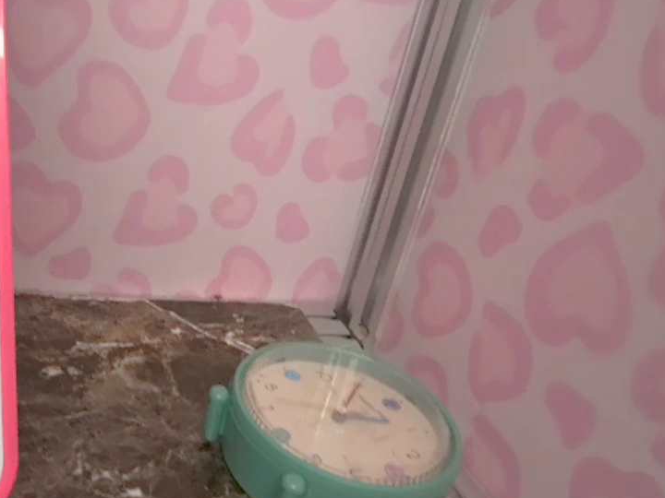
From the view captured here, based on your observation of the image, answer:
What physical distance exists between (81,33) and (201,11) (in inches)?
3.58

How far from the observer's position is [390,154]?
0.563 metres

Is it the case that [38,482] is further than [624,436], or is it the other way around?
[624,436]

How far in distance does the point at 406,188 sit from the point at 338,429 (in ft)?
0.852

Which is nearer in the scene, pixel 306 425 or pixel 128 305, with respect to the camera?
pixel 306 425

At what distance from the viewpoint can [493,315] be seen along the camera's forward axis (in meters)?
0.498

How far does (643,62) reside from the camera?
0.425 m

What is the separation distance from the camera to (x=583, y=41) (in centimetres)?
45.9

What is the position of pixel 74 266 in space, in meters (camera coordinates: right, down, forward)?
(-0.216, 0.012, 0.494)

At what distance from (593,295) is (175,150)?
29.3 centimetres

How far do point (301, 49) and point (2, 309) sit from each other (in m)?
0.362

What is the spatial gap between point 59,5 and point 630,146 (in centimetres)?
36.5

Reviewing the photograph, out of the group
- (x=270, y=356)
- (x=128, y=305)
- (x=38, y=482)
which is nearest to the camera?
(x=38, y=482)

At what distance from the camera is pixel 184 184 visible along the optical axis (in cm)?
51.1

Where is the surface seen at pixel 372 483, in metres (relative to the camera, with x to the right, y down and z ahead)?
(0.016, 0.106, 0.316)

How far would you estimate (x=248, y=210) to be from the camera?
1.784 feet

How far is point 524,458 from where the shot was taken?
464mm

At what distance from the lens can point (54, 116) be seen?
17.65 inches

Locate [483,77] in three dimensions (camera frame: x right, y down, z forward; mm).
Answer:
(98, -115, 527)

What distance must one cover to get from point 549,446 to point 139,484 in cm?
26.4

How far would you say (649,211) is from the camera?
41.3cm

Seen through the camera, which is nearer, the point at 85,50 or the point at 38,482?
the point at 38,482

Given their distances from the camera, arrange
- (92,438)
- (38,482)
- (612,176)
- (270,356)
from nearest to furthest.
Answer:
1. (38,482)
2. (92,438)
3. (270,356)
4. (612,176)
